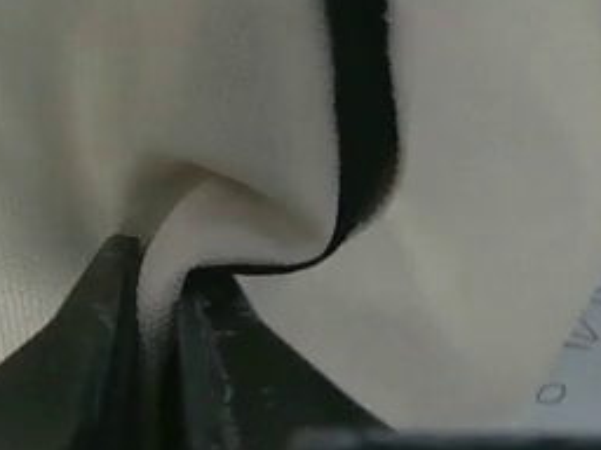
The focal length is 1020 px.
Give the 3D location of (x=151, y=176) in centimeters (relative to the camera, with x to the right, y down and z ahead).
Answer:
(-2.2, -0.7, 14.8)

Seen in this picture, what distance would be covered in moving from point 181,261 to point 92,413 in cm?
4.6

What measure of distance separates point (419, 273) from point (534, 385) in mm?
42

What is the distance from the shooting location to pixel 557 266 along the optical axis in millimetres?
189

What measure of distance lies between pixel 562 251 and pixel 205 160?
0.242ft

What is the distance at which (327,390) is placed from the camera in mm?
92

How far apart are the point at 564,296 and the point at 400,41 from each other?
0.216ft

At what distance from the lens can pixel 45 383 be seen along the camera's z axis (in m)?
0.090

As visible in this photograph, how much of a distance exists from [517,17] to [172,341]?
0.091m

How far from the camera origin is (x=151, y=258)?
132mm

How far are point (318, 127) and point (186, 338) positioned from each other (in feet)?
0.173

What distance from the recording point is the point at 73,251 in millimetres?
147

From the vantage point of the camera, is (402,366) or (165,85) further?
(402,366)

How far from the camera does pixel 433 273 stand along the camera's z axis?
0.172m

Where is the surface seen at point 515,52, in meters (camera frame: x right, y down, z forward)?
(0.034, -0.028, 0.170)

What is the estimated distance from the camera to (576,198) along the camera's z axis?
0.186m

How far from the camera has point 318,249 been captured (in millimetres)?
152

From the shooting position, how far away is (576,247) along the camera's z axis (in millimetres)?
190

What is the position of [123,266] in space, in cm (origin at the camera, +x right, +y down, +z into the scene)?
(-2.2, 0.5, 12.6)
